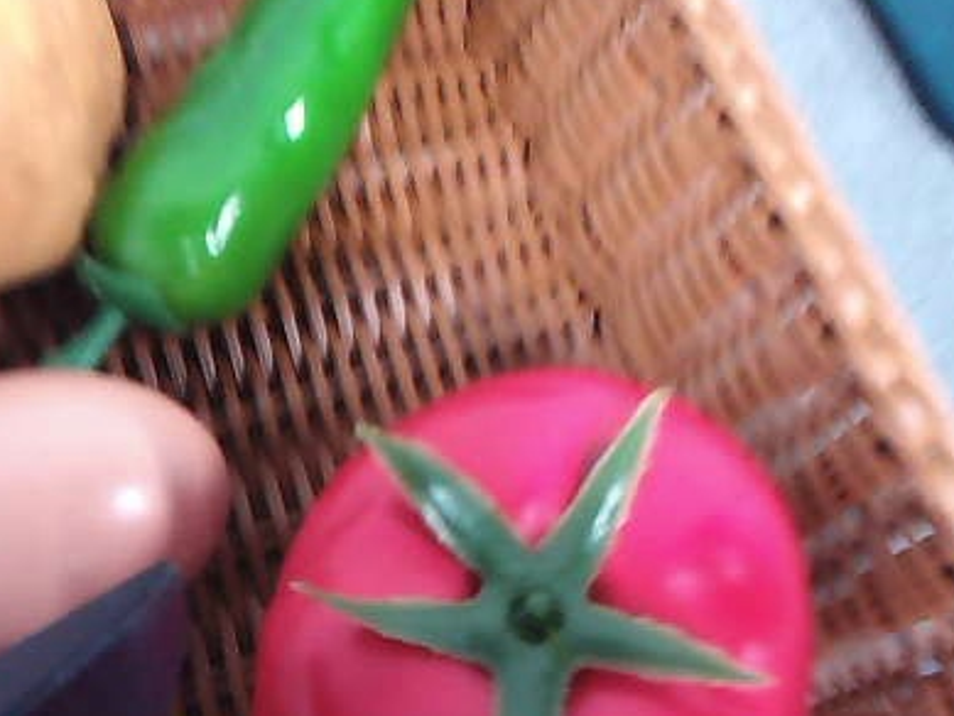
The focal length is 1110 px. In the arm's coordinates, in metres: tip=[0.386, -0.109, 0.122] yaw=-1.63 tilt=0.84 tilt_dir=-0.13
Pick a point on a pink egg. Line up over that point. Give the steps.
Pink egg: pixel (8, 501)
Spot straight below the gripper: (575, 618)
Offset right in the picture: about -0.081 m
Offset up in the picture: about 0.021 m
Picture right, in the arm's axes = (cos(yaw), sin(yaw)) = (cos(-1.63), sin(-1.63)) = (-0.059, -0.998)
Picture up, in the arm's axes = (-sin(yaw), cos(yaw)) = (0.998, -0.059)
Move = offset right * picture right + offset up * picture up = -0.081 * (-0.059, -0.998) + 0.021 * (0.998, -0.059) = (0.026, 0.080) m
Goal = tip + move = (0.386, -0.109) + (0.026, 0.080) = (0.412, -0.029) m
Distance to move = sqrt(0.026^2 + 0.080^2) = 0.084 m
Lined up already (within 0.02 m)? 0.084 >= 0.02, so no
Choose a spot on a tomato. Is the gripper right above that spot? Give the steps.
Tomato: pixel (538, 653)
Spot straight below the gripper: (575, 618)
Offset right in the picture: about -0.004 m
Offset up in the picture: about -0.004 m
Picture right, in the arm's axes = (cos(yaw), sin(yaw)) = (cos(-1.63), sin(-1.63)) = (-0.059, -0.998)
Picture up, in the arm's axes = (-sin(yaw), cos(yaw)) = (0.998, -0.059)
Move = offset right * picture right + offset up * picture up = -0.004 * (-0.059, -0.998) + (-0.004) * (0.998, -0.059) = (-0.004, 0.004) m
Goal = tip + move = (0.386, -0.109) + (-0.004, 0.004) = (0.382, -0.105) m
Distance to move = sqrt((-0.004)^2 + 0.004^2) = 0.006 m
Lined up (within 0.02 m)? 0.006 < 0.02, so yes
